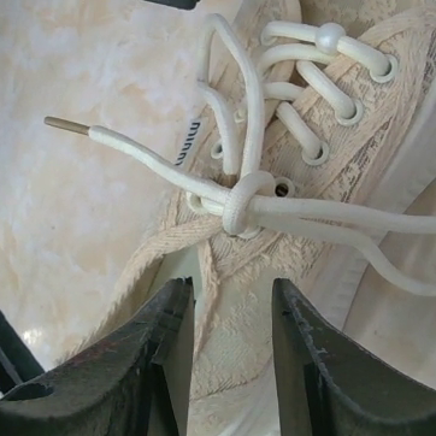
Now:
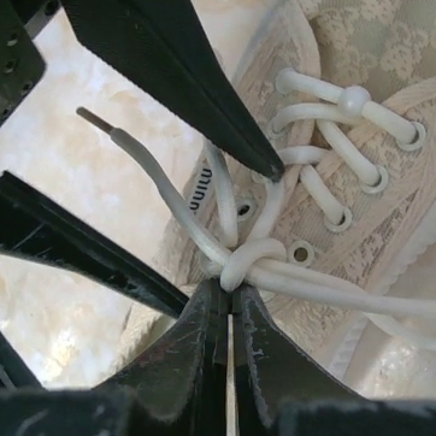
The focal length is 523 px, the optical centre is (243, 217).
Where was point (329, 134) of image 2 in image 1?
[305, 71]
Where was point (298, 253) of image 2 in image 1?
[279, 189]
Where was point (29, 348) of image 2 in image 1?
[39, 341]
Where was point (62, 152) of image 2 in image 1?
[74, 147]
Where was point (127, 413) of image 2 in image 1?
on the gripper
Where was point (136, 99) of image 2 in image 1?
[144, 90]
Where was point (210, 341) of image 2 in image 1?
on the gripper
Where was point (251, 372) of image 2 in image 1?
on the gripper
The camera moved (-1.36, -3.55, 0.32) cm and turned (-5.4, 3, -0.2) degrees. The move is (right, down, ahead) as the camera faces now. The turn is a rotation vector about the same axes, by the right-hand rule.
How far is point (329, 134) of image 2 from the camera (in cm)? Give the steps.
In image 1: (305, 71)
Lens distortion: small
With the camera's turn undone = (305, 71) rotated by (5.4, -3, 0.2) degrees = (279, 17)
Disparity in y = 17 - 134 = -117 px
Pixels from centre = 17 - 217 = -200 px
Depth = (focal length × move down - pixels from centre × move ahead) / disparity = (523 × (-3.55) - (-200) × 0.32) / (-117) = (-1856.65 - (-64)) / (-117) = -1792.65 / (-117) = 15.3 cm
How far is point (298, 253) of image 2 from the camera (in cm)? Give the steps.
In image 1: (279, 189)
Lens distortion: small
With the camera's turn undone = (279, 189) rotated by (5.4, -3, 0.2) degrees = (252, 139)
Disparity in y = 139 - 253 = -114 px
Pixels from centre = 139 - 217 = -78 px
Depth = (focal length × move down - pixels from centre × move ahead) / disparity = (523 × (-3.55) - (-78) × 0.32) / (-114) = (-1856.65 - (-24.96)) / (-114) = -1831.69 / (-114) = 16.1 cm
